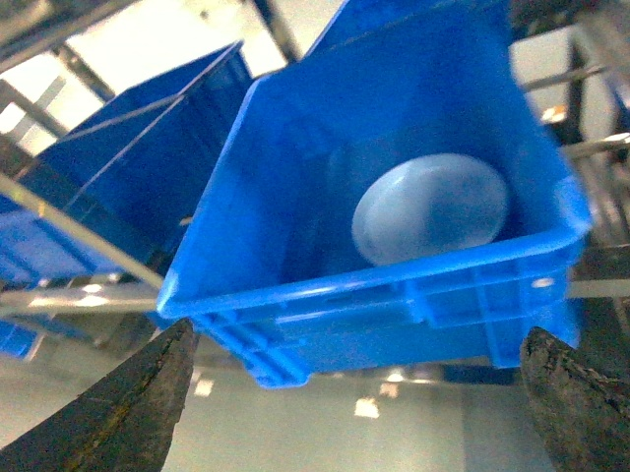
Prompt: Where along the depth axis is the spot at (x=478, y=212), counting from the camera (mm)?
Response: Roughly 459 millimeters.

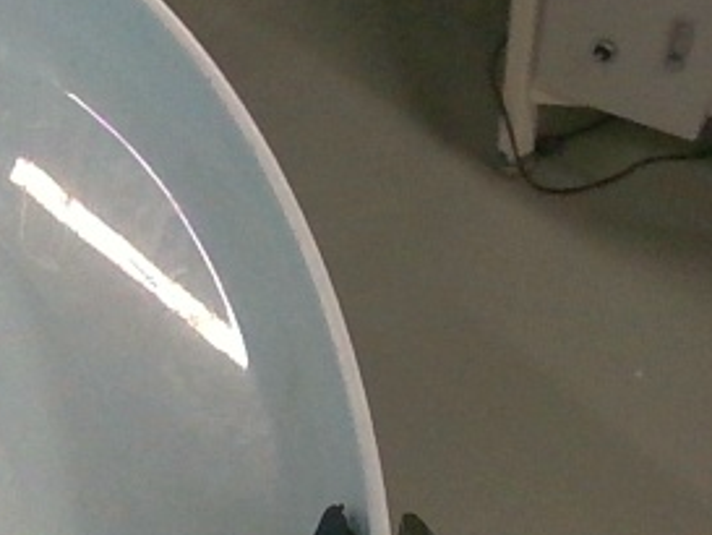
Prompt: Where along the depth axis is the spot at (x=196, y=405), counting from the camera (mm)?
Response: Roughly 106 millimeters.

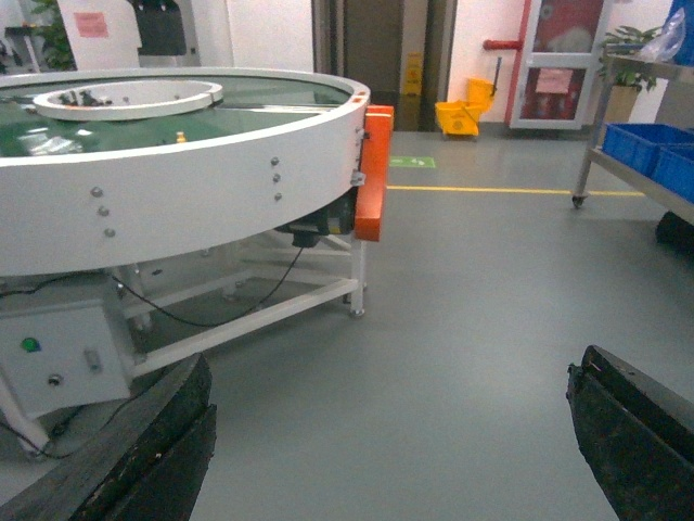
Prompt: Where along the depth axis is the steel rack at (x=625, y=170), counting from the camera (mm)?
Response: Roughly 2272 millimeters.

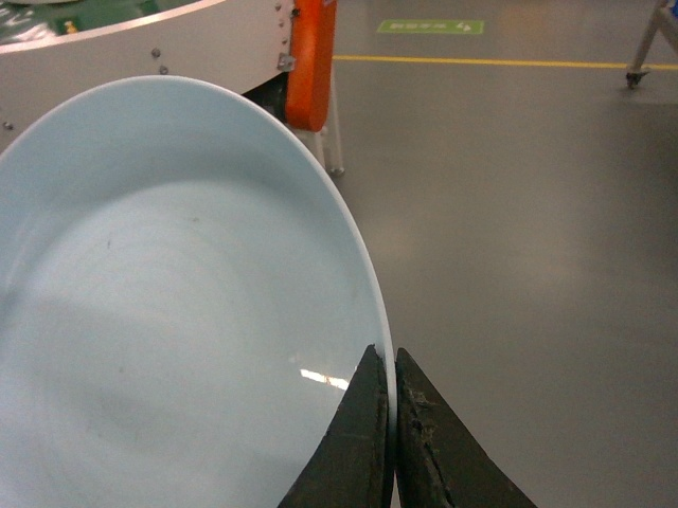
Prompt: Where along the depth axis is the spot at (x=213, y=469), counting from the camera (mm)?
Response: Roughly 118 millimeters.

